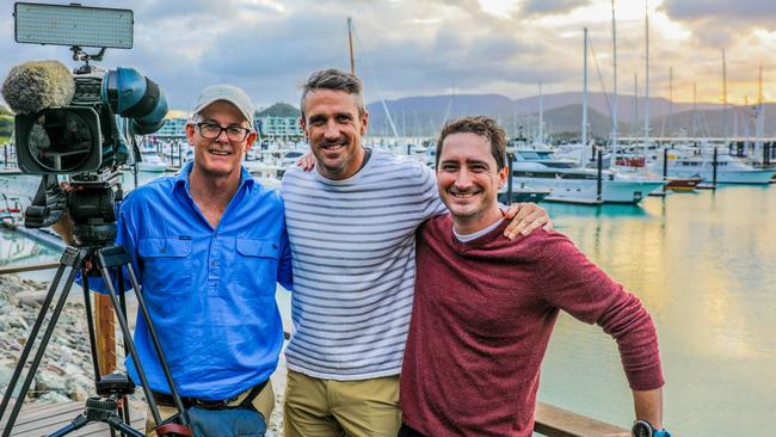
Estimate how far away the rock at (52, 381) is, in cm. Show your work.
Opposite edges: (34, 381), (65, 382)
Physical size ≈ 23.5 cm
Size in the image = √((65 − 34)² + (382 − 381)²) = 31 px
Focal length ≈ 670 px
Depth = focal length × physical size / size in the image = 670 × 23.5 / 31 = 507.9 cm
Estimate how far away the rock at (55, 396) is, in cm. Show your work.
Opposite edges: (37, 400), (72, 400)
Physical size ≈ 24.2 cm
Size in the image = 72 − 37 = 35 px
Depth = focal length × physical size / size in the image = 670 × 24.2 / 35 = 463.3 cm
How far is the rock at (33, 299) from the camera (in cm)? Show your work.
Opposite edges: (16, 296), (46, 294)
Physical size ≈ 33.1 cm
Size in the image = √((46 − 16)² + (296 − 294)²) = 30 px
Depth = focal length × physical size / size in the image = 670 × 33.1 / 30 = 739.2 cm
